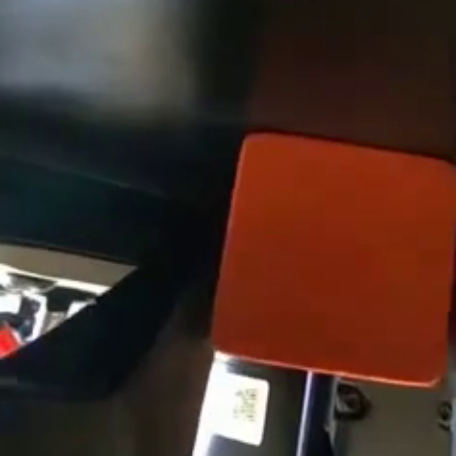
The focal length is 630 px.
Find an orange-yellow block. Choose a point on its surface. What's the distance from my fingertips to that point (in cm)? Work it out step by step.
Where the fingertips would meet: pixel (326, 250), depth ≈ 11.0 cm
Orange-yellow block: pixel (337, 262), depth ≈ 8.0 cm
Ahead = object depth - fingertip depth = 8.0 - 11.0 = -3.0 cm
Right of the fingertips ≈ -0.1 cm
Down from the fingertips ≈ -0.3 cm
Distance = √(ahead² + right² + down²) = √((-3.0)² + (-0.1)² + (-0.3)²) = 3.0 cm
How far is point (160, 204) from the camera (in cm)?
10.9
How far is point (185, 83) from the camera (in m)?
0.08
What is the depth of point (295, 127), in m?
0.08
